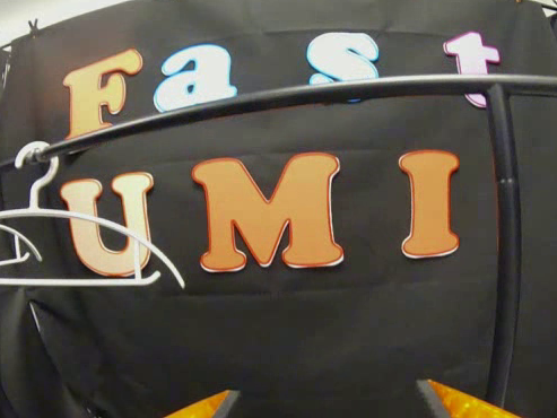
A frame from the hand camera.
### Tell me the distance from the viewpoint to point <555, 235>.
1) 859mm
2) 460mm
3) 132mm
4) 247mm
1

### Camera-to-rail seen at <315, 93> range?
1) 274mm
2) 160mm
1

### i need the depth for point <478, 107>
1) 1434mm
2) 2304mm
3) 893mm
3

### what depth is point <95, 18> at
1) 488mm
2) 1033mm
2

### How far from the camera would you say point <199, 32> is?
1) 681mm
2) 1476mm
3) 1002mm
3

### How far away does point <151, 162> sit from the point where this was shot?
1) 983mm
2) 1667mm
1

